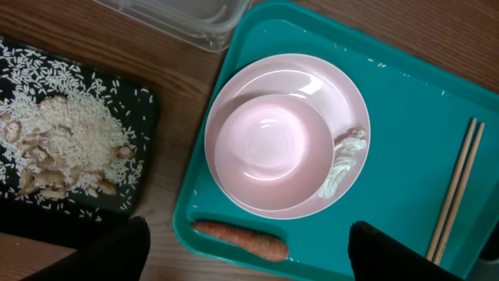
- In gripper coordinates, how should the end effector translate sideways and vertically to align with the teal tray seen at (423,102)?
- The gripper should go 213 millimetres right and 21 millimetres down.
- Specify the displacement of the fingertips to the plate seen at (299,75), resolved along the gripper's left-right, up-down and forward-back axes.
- 53 millimetres right, 15 millimetres up and 208 millimetres forward.
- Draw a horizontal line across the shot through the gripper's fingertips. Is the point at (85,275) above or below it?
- The point at (85,275) appears below the gripper's fingertips in the shot.
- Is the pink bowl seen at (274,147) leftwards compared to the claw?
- no
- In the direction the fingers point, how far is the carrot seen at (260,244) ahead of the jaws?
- 147 millimetres from the fingertips.
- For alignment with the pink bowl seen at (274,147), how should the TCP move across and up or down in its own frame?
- To center the pink bowl seen at (274,147) on the tool axis, the gripper moves 29 millimetres right and 64 millimetres down.
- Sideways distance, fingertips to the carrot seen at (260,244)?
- Close to 13 millimetres right.
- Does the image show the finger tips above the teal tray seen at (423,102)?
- No.
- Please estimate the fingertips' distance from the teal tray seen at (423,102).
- Distance is 313 millimetres.
